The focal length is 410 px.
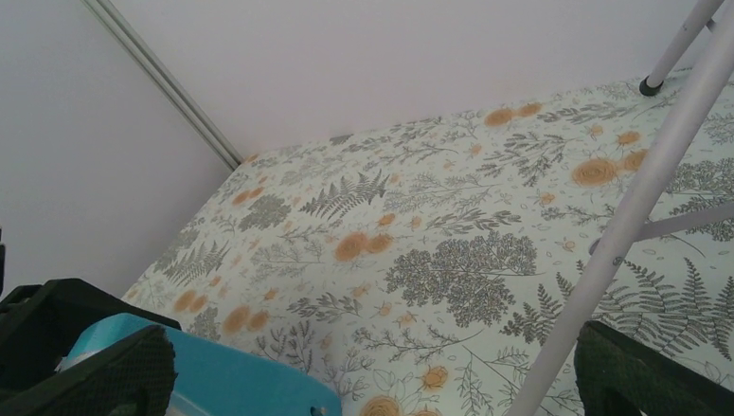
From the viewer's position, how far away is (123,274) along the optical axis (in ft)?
2.556

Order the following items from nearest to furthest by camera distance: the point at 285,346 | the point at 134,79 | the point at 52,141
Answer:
the point at 285,346
the point at 52,141
the point at 134,79

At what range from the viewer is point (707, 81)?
0.160 meters

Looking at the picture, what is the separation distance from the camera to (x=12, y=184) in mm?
658

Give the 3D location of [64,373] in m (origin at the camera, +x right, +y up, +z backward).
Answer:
(-0.053, -0.029, -0.071)

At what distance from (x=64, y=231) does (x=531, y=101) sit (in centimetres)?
79.1

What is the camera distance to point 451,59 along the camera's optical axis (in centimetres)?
55.1

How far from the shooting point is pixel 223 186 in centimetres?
88.1

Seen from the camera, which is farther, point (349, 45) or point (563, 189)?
point (349, 45)

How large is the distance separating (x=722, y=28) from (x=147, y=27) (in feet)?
2.875

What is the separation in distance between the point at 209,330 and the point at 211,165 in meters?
0.506

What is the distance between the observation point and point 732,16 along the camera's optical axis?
0.153 metres

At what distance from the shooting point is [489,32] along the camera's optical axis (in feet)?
1.651

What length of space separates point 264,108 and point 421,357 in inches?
24.00

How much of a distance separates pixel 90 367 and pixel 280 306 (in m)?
0.429

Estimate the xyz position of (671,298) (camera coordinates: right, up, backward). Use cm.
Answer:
(21.3, -6.4, -28.1)

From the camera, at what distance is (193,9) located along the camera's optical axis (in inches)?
26.94

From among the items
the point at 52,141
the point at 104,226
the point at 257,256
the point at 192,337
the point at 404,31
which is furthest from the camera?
the point at 104,226

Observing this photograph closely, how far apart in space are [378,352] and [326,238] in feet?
0.677

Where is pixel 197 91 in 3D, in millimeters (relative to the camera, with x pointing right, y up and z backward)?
(-356, 245, -850)

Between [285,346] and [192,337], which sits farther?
[285,346]

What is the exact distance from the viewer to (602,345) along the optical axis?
0.084m

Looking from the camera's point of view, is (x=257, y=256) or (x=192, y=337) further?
(x=257, y=256)
